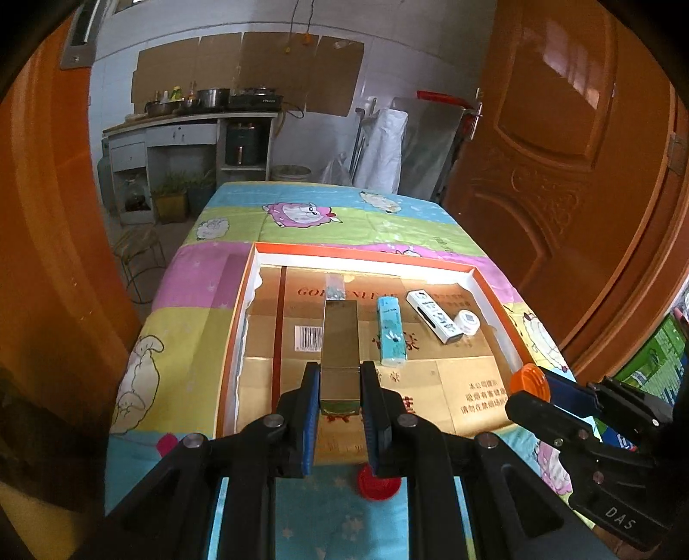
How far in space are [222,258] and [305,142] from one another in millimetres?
1807

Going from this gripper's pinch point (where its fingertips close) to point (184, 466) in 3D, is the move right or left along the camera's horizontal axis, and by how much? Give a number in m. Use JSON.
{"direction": "left", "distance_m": 0.043}

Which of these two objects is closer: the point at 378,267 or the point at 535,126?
the point at 378,267

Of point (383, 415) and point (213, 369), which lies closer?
point (383, 415)

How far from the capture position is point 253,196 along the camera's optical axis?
0.468m

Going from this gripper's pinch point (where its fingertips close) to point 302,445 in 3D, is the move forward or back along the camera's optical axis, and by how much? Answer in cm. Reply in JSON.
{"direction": "back", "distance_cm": 5.7}

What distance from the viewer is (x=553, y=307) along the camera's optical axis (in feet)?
1.730

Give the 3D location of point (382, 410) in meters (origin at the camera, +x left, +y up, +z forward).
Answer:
(-0.014, -0.037, 0.085)

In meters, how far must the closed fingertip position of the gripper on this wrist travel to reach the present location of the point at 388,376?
0.106

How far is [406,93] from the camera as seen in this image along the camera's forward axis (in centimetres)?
156.9

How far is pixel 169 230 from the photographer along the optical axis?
1429 mm

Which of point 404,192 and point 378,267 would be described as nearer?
point 378,267

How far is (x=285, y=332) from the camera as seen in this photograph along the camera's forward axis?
0.774 ft

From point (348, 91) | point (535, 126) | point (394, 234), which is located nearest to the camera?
point (394, 234)

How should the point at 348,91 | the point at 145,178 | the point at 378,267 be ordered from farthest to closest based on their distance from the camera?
the point at 348,91
the point at 145,178
the point at 378,267

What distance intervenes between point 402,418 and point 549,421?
8.7cm

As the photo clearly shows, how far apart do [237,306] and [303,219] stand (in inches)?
9.78

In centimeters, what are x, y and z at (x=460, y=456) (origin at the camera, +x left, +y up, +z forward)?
(-3.6, -4.7, 6.5)

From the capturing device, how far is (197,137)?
1.152m

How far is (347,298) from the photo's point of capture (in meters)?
0.289

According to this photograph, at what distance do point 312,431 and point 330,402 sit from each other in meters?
0.025

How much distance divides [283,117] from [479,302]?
74.47 inches

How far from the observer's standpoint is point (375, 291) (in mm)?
308

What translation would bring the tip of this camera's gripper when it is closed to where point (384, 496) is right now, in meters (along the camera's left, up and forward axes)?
(-0.030, -0.103, 0.017)

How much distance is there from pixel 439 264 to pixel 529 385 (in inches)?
9.28

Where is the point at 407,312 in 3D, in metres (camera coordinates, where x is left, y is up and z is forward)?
(-0.073, -0.013, 0.287)

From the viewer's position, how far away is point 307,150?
1.756 metres
